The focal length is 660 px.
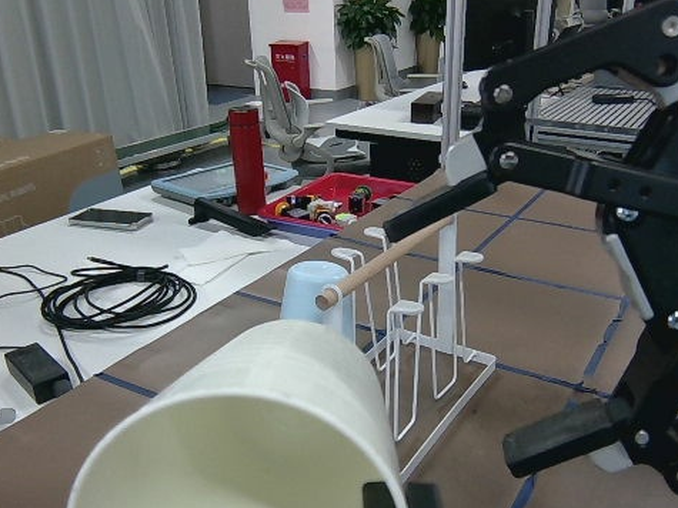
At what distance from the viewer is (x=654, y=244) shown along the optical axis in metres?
0.194

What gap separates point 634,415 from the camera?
8.16 inches

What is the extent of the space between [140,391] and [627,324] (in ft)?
1.929

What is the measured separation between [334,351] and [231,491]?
0.055 meters

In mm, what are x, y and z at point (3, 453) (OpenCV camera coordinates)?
(-317, 188, 626)

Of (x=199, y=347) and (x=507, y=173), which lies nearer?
(x=507, y=173)

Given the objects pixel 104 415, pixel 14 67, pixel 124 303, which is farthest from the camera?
pixel 14 67

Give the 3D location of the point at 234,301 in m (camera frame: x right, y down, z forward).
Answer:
(-0.141, 0.065, 0.903)

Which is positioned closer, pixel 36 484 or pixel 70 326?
pixel 36 484

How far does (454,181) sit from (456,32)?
119.5 cm

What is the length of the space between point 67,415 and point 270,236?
27.00 inches

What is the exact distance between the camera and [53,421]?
671 mm

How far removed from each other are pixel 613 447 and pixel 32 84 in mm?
4054

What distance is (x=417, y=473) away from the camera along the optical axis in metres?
0.584

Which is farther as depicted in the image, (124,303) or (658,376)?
(124,303)

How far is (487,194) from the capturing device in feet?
0.672

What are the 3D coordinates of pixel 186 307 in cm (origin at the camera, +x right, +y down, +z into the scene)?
(-24.1, 8.5, 105.3)

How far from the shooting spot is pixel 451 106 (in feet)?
4.471

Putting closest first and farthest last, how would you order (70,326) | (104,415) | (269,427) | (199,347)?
1. (269,427)
2. (104,415)
3. (199,347)
4. (70,326)

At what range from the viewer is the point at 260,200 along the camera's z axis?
1439mm

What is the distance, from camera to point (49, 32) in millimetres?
3752

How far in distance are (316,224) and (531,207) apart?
0.410 metres

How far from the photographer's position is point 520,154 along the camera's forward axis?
19.4 centimetres
